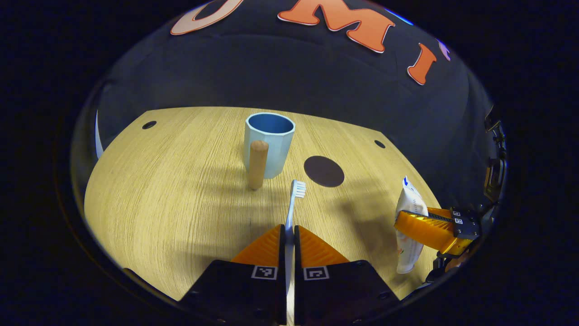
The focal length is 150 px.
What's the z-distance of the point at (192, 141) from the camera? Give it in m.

0.302 m

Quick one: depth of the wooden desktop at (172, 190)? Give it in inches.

7.7 in

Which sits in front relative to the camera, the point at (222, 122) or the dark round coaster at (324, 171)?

the dark round coaster at (324, 171)

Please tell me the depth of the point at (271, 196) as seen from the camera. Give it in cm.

23.7 cm

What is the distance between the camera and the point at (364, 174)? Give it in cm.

33.6 cm

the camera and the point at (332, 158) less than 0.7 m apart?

yes

